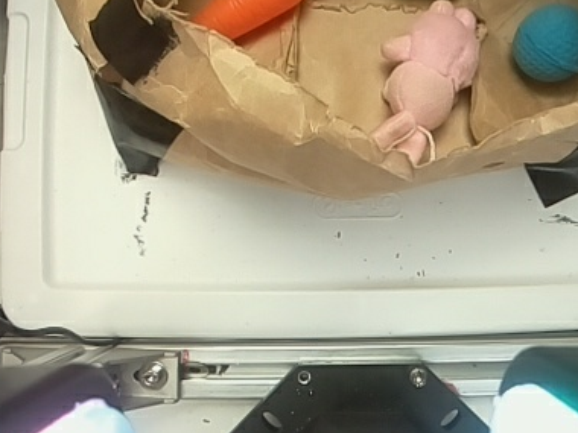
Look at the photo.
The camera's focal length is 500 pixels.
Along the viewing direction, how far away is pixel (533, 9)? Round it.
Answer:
0.29 metres
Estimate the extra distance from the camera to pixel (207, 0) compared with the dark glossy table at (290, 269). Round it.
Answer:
I can't find the dark glossy table in this picture.
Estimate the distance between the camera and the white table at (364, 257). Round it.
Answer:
0.28 metres
